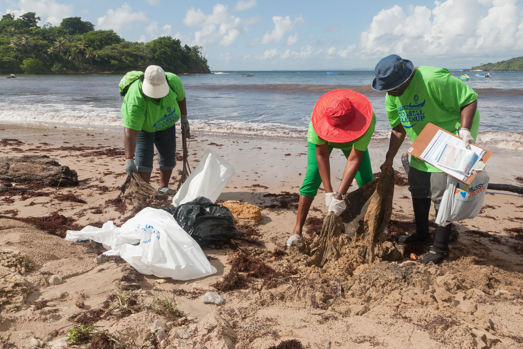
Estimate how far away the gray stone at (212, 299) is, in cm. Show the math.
Opposite edges: (202, 297), (225, 300)
Real size ~ 15.1 cm
Apparent size = sqrt((225 - 202)**2 + (300 - 297)**2) = 23 px
Focal length ~ 310 px
Depth = focal length * real size / apparent size = 310 * 15.1 / 23 = 203.5 cm
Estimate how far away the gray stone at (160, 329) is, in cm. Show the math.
Opposite edges: (154, 321), (165, 337)
Real size ~ 10.7 cm
Apparent size = sqrt((165 - 154)**2 + (337 - 321)**2) = 19 px
Depth = focal length * real size / apparent size = 310 * 10.7 / 19 = 174.6 cm
